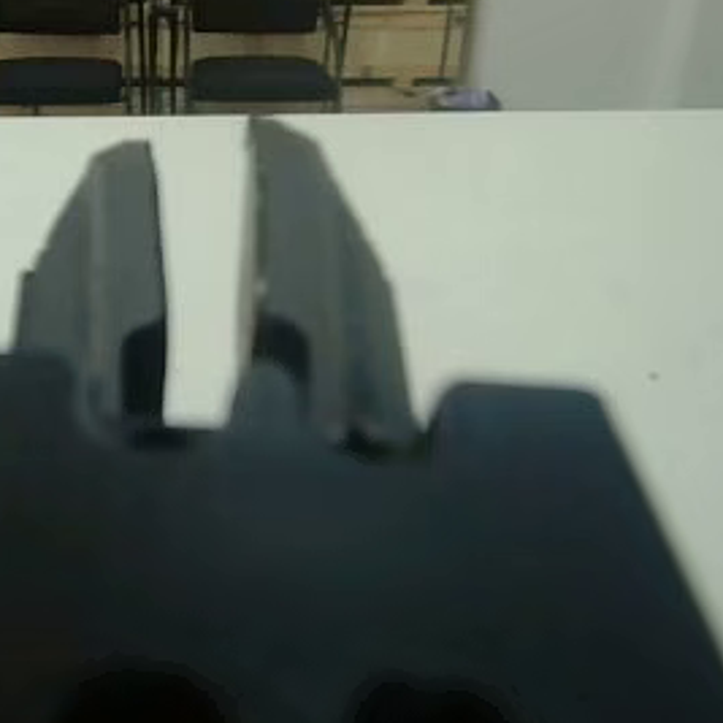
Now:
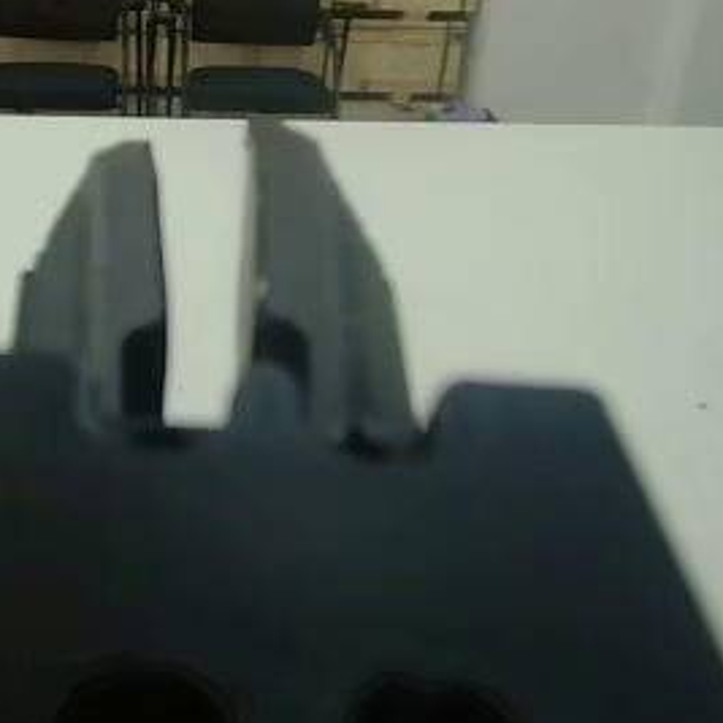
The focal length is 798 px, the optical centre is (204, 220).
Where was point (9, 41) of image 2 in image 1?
[13, 37]
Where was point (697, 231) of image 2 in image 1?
[667, 214]
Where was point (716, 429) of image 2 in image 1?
[663, 397]
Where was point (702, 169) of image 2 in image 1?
[680, 153]
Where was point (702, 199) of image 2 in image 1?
[677, 182]
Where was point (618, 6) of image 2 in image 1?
out of view
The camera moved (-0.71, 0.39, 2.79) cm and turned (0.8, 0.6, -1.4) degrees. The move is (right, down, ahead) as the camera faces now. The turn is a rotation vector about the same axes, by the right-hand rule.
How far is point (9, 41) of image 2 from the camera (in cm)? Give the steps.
In image 1: (13, 37)
Lens distortion: small
Without the rotation = (13, 37) rotated by (-0.8, -0.6, 1.4) degrees = (9, 44)
Shift in y = 44 − 41 = 3 px, too small to triangulate
Depth ≈ 277.9 cm
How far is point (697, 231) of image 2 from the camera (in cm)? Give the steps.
In image 1: (667, 214)
Lens distortion: small
Without the rotation = (667, 214) rotated by (-0.8, -0.6, 1.4) degrees = (656, 236)
Shift in x = 656 − 697 = -41 px
Pixels from centre = 656 − 204 = 452 px
Depth = (focal length × move right − pixels from centre × move ahead) ÷ shift = (798 × (-0.71) − 452 × 2.79) ÷ (-41) = (-566.58 − 1261.08) ÷ (-41) = -1827.66 ÷ (-41) = 44.6 cm
